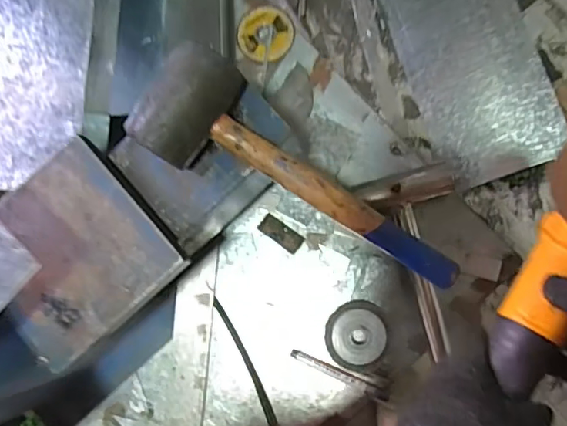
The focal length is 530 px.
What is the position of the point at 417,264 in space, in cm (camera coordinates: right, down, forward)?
(12.0, 4.6, 47.2)

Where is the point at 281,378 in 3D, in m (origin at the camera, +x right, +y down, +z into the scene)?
(-0.002, 0.190, 0.609)

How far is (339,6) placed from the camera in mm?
1188

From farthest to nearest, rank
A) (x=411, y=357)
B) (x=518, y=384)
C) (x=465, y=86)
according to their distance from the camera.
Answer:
(x=465, y=86), (x=411, y=357), (x=518, y=384)

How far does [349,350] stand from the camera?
59.5 centimetres

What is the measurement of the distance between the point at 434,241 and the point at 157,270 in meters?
0.33

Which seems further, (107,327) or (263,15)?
(263,15)

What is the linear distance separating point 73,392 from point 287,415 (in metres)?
0.25

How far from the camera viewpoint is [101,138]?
1.778 ft

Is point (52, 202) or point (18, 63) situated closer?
point (52, 202)

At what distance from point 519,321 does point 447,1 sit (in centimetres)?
89.6

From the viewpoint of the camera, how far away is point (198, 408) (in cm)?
61.0

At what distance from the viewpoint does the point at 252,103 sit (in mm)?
468

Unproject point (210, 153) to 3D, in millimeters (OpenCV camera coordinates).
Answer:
(-65, -53, 473)

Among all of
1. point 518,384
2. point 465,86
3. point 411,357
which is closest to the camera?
point 518,384

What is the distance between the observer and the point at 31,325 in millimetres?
450

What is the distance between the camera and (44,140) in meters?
0.59

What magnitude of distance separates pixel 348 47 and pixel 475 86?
287mm

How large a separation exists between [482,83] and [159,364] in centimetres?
87.5

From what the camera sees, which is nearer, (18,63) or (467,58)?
(18,63)

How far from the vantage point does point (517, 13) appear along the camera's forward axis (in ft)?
3.53

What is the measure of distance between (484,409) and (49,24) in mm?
585

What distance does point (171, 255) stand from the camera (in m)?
0.44
